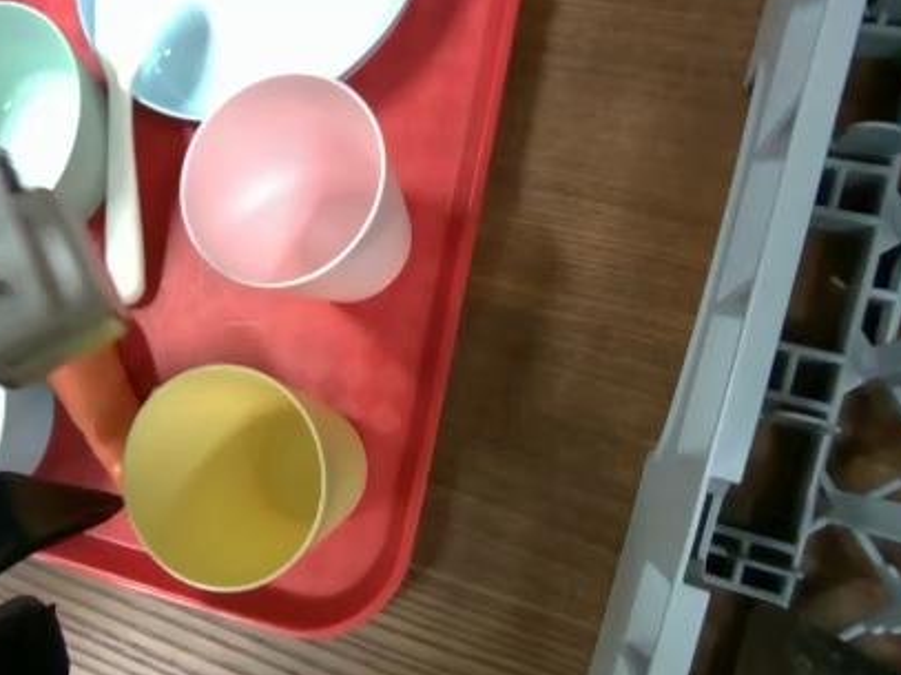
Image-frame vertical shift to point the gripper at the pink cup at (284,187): Up.
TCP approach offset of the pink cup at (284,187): 22.8 centimetres.
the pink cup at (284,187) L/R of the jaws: Left.
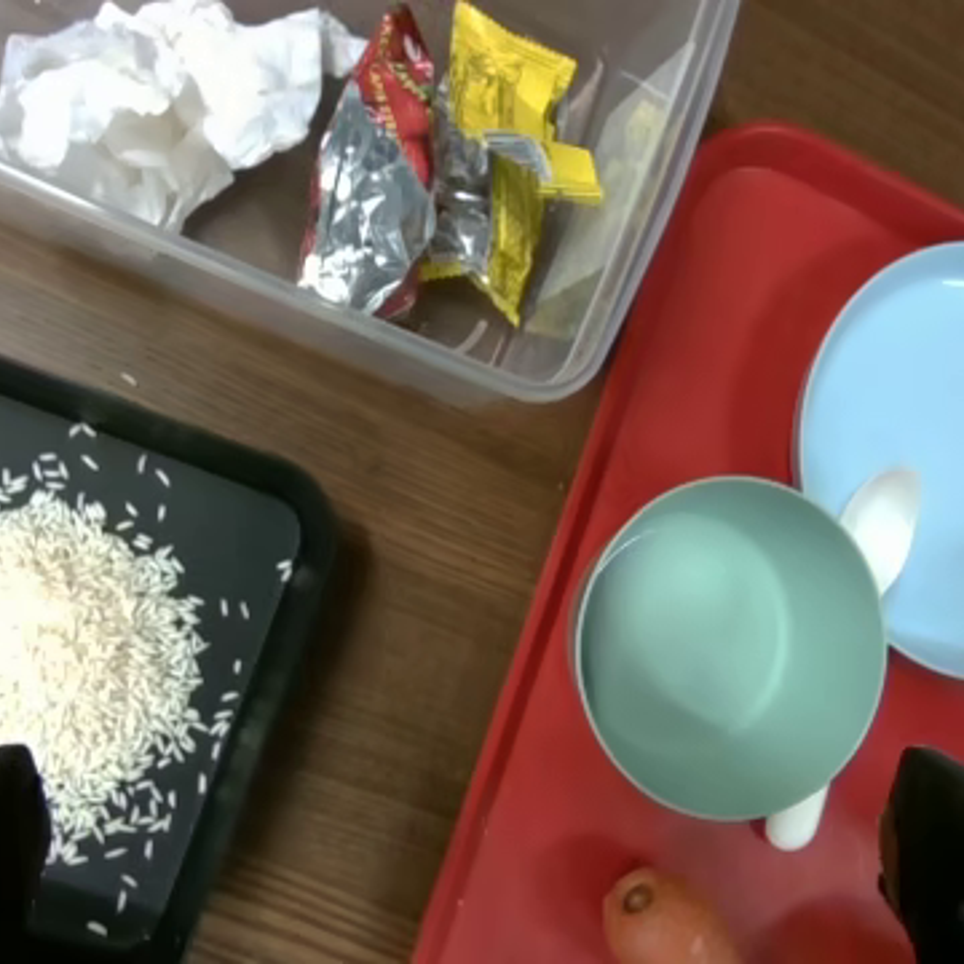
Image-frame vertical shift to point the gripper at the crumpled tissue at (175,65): Up.
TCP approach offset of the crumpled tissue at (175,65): 22.6 centimetres.
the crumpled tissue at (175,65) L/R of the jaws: Left.
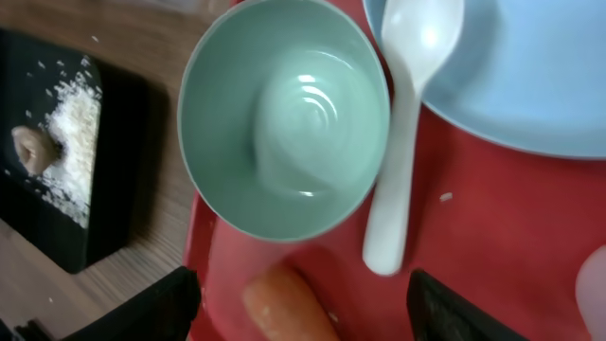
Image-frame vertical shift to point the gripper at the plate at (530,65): Up.
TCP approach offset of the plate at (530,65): 7.5 centimetres.
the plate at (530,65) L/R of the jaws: Right.
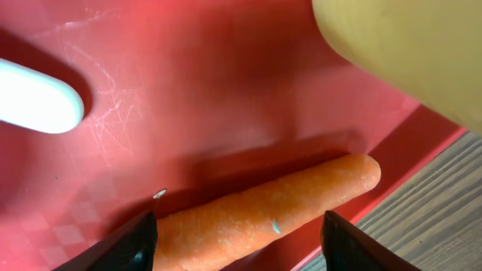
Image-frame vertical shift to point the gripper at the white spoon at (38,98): Up.
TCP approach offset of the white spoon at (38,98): 0.8 centimetres.
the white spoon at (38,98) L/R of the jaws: Left.
